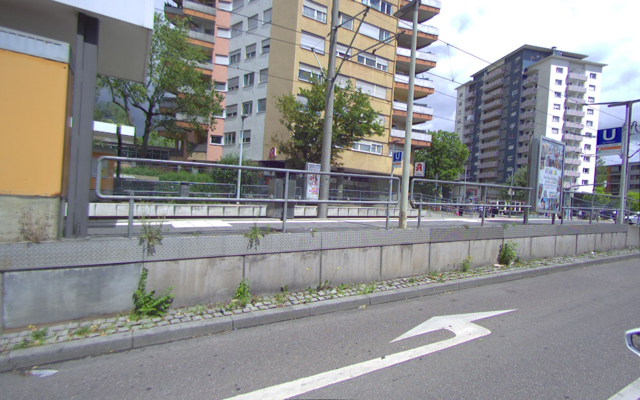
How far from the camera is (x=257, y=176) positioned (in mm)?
26221

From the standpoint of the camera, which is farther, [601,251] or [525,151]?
[601,251]

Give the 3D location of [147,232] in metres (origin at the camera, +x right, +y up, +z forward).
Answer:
(-2.04, -0.34, 3.82)

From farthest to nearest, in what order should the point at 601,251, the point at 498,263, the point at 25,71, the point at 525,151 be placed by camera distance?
the point at 601,251 → the point at 525,151 → the point at 498,263 → the point at 25,71

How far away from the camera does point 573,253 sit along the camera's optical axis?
8.90m

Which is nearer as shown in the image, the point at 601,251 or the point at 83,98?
the point at 83,98

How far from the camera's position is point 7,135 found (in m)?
3.21

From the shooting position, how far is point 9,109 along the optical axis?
10.5ft

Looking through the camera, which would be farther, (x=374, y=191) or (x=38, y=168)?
(x=374, y=191)

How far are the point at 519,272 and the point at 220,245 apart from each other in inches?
241

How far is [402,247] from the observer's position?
5.90m

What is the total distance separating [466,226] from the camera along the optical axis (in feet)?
22.3

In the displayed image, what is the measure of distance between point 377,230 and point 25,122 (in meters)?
4.68

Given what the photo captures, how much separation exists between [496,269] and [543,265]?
4.75 feet

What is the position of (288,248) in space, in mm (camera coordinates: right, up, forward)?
(-492, -637, 4710)

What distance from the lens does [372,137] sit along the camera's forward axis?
3344cm

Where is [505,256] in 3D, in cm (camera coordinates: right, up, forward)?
(414, -117, 741)

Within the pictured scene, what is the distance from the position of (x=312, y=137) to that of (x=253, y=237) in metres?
21.5

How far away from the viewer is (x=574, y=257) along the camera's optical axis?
8429 mm

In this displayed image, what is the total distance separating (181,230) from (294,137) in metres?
20.6

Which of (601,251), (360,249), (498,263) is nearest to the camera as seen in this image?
(360,249)

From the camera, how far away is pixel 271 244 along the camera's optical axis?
4.62 metres

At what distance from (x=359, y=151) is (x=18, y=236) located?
3074cm
